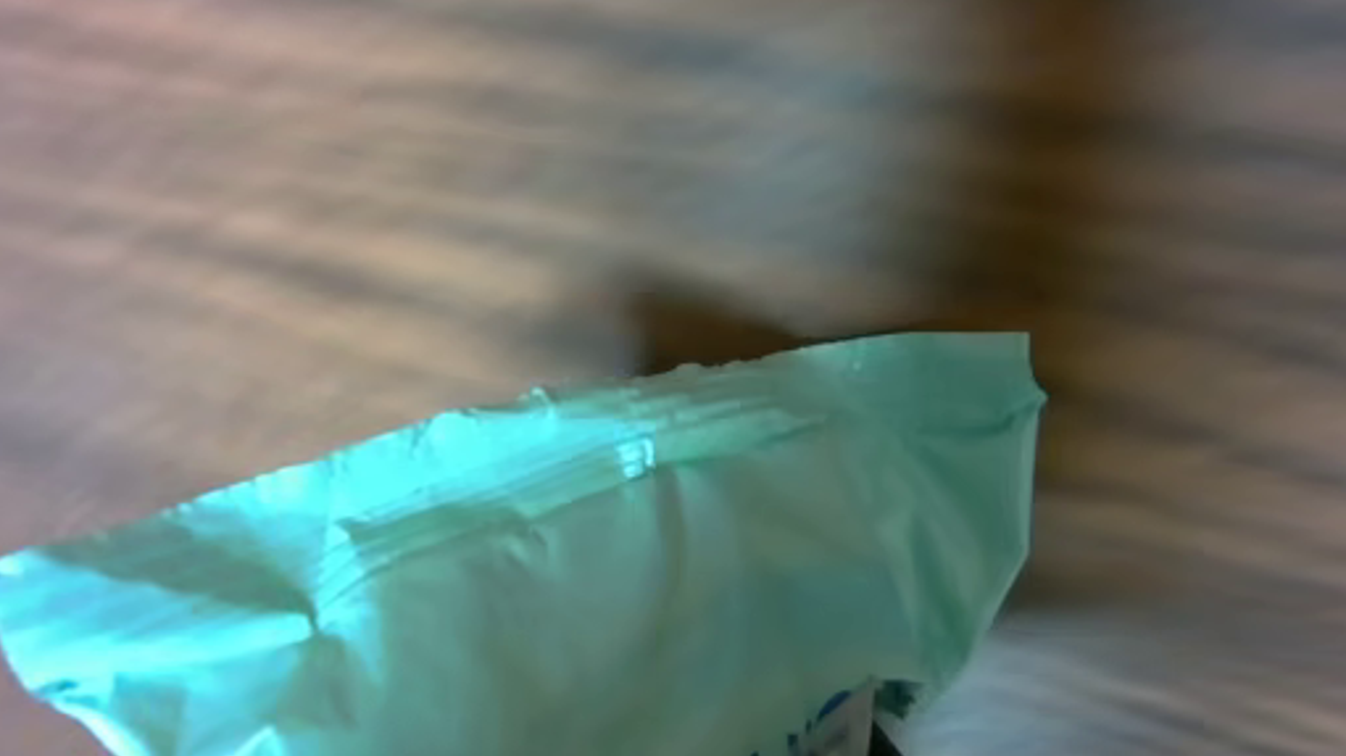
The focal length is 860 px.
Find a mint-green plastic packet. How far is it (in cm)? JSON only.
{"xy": [483, 662], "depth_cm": 5.6}
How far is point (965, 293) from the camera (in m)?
0.08
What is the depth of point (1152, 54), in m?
0.07
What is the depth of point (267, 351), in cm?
10.6
